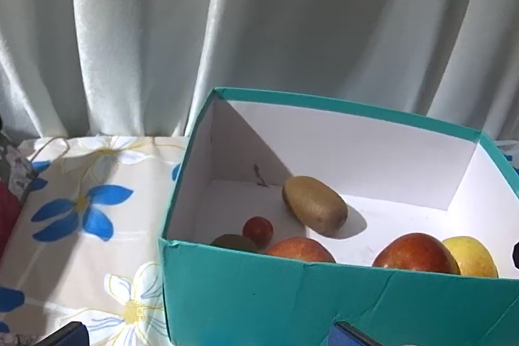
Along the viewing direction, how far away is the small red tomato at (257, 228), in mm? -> 343mm.
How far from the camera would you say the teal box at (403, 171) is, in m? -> 0.373m.
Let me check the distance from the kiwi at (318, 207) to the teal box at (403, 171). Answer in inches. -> 4.7in.
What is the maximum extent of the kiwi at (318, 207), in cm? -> 6.9cm.
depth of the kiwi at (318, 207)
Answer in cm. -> 34.3cm.
